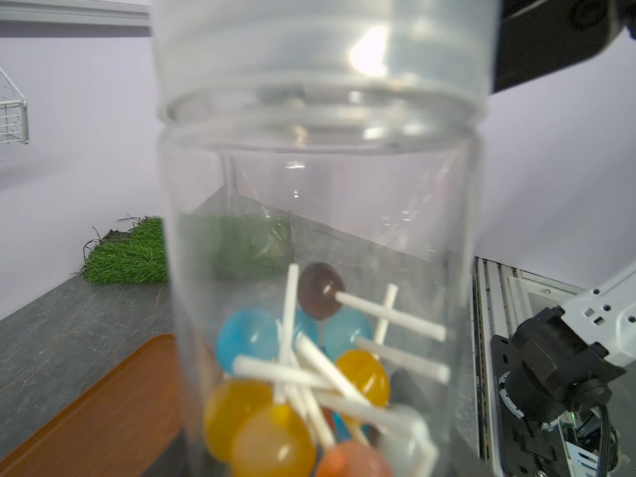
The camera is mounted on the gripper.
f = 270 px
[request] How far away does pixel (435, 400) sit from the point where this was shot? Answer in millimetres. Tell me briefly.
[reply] From the lens, pixel (435, 400) is about 386 mm away.
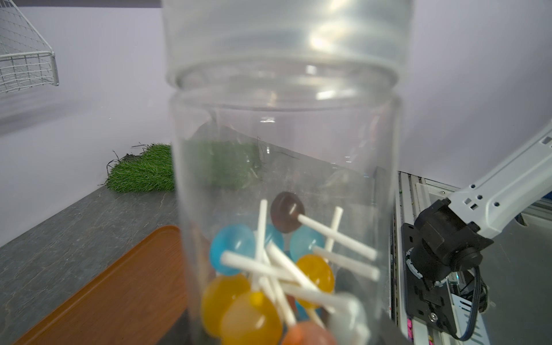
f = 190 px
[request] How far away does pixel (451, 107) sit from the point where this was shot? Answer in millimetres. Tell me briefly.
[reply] From the lens, pixel (451, 107) is about 506 mm away.
